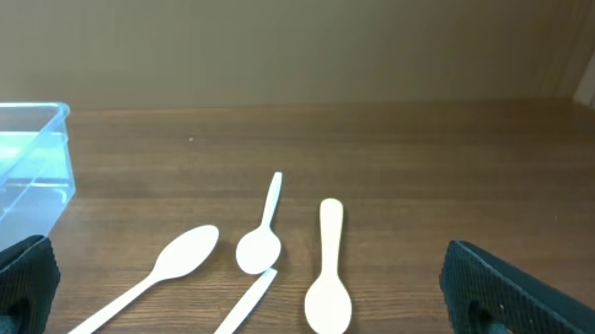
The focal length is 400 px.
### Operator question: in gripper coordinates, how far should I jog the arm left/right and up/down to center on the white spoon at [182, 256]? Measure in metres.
0.058 to the left and 0.184 down

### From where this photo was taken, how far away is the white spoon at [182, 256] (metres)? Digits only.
0.342

